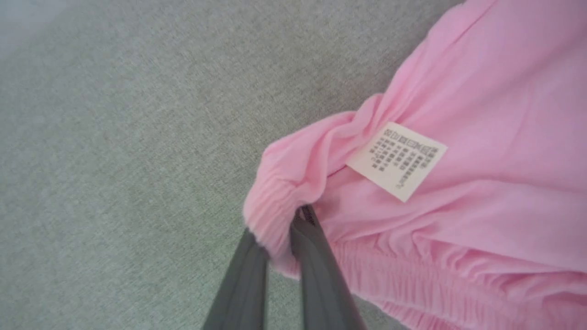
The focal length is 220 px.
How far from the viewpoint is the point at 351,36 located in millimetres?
130

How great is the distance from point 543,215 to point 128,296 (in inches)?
8.21

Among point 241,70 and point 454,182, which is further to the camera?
point 241,70

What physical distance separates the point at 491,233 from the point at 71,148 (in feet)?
0.752

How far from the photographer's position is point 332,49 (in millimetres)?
129

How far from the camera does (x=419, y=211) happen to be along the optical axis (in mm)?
105

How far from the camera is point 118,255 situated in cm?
11.5

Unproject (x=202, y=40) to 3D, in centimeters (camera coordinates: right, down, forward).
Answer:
(-5.4, -8.2, 13.3)

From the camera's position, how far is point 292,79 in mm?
127

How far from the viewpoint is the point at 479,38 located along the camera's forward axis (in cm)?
11.2

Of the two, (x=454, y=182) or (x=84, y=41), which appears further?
(x=84, y=41)

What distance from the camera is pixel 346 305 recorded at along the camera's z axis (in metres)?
0.055

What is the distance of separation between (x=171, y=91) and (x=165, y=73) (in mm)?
13

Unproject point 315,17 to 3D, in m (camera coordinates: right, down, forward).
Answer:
(0.014, -0.095, 0.133)

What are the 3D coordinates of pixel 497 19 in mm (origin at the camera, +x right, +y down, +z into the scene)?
(109, -83, 111)

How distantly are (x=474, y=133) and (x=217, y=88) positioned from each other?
13.8 cm

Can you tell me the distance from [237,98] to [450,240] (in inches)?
5.15

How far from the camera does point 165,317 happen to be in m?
0.111

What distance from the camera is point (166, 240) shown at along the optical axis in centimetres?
11.6

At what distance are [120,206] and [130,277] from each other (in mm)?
38
